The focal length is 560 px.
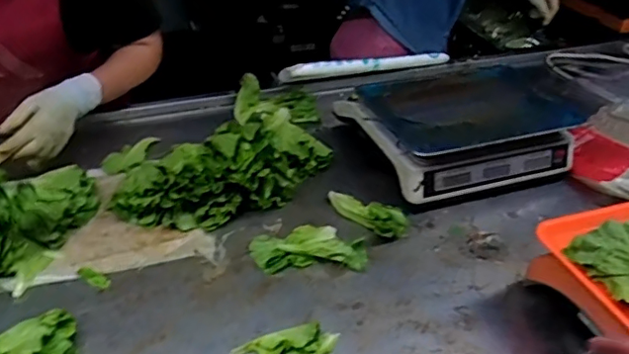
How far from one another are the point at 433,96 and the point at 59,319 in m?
0.686

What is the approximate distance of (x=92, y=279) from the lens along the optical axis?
0.750m

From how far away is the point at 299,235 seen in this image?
82.5cm

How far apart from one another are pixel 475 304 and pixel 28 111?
0.719m

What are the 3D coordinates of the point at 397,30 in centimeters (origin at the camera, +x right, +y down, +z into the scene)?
(21.6, -38.3, 146.7)

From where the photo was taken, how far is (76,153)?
104.2 centimetres

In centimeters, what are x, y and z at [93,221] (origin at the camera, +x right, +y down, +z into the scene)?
(-33.9, 6.9, 86.1)

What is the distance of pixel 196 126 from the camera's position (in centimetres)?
114.8

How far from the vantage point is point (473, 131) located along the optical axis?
36.26 inches

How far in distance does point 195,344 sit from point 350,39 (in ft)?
3.389

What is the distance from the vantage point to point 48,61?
0.925 meters

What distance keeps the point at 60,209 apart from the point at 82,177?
0.072m

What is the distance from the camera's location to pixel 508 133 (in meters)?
0.910

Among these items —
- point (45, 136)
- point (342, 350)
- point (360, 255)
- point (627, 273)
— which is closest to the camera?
point (627, 273)

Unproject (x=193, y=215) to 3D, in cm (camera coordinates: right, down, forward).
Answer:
(-18.2, 5.7, 84.5)

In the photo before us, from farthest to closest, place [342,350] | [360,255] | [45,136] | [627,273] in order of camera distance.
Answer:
[45,136]
[360,255]
[342,350]
[627,273]

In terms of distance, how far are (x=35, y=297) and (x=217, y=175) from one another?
28.6 cm

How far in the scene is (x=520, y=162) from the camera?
928 mm

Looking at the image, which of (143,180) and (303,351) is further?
(143,180)

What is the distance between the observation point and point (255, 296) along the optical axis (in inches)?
29.43

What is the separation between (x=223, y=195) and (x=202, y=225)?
5.6 cm

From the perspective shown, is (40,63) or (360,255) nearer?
(360,255)

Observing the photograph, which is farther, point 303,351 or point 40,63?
point 40,63
